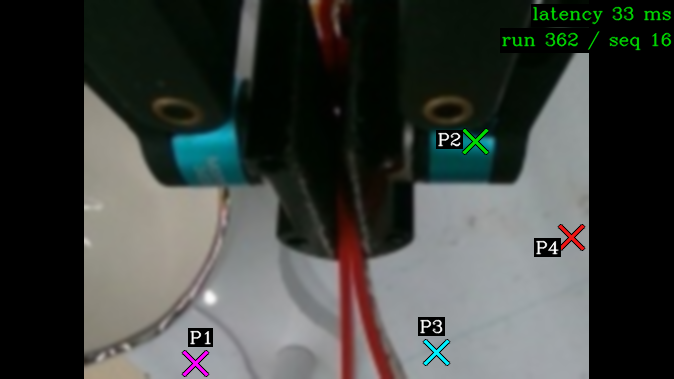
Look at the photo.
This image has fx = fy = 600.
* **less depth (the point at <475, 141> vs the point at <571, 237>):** The point at <475, 141>.
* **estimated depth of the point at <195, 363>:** 34.4 cm.
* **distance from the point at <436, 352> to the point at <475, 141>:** 26.0 cm.
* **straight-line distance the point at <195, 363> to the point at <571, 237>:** 21.8 cm.
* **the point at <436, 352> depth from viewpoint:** 32.3 cm.
